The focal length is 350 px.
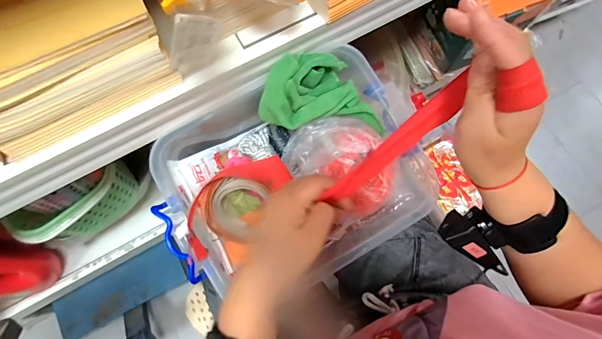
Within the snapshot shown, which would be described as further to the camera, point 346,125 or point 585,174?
point 585,174

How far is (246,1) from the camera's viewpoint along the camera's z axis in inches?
14.40

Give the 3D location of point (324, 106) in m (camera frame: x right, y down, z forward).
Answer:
(0.030, -0.079, 0.439)

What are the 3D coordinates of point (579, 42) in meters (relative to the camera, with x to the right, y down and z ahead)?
(0.907, -0.412, 1.125)

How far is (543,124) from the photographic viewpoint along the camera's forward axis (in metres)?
1.030

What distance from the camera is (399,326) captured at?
0.312 meters

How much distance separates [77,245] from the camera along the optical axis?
771 millimetres

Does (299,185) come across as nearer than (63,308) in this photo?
Yes

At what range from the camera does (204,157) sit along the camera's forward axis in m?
0.484

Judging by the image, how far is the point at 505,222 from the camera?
0.314m

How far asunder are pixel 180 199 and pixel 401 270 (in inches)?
12.65

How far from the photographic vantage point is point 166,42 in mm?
333

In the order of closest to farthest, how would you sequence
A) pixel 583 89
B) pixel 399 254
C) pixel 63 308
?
1. pixel 399 254
2. pixel 63 308
3. pixel 583 89

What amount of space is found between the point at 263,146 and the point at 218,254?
157 mm

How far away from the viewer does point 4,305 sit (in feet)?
2.524

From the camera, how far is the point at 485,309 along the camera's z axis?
0.260m

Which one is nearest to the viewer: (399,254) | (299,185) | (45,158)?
(299,185)

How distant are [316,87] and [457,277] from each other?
326 mm

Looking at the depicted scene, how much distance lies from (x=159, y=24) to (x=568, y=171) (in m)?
1.199

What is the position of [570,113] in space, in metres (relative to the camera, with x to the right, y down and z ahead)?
(0.790, -0.165, 1.013)

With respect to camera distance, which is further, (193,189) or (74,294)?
(74,294)

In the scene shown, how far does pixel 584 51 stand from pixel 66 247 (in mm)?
1596
